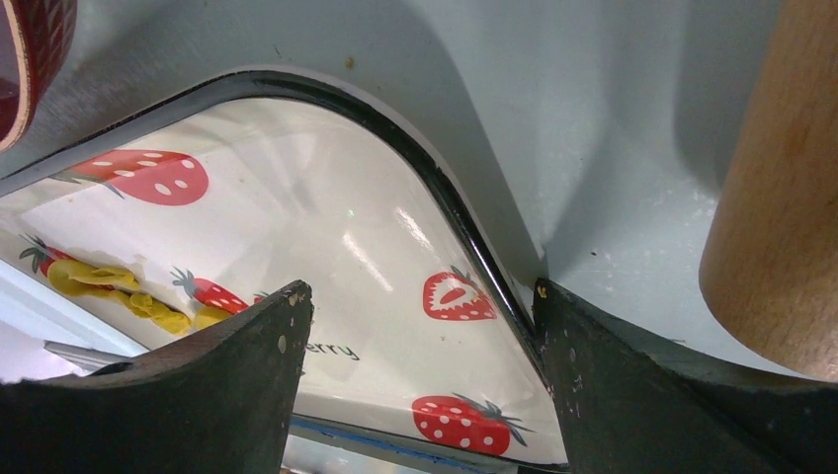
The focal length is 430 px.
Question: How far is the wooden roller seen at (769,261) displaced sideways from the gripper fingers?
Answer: 2.3 inches to the right

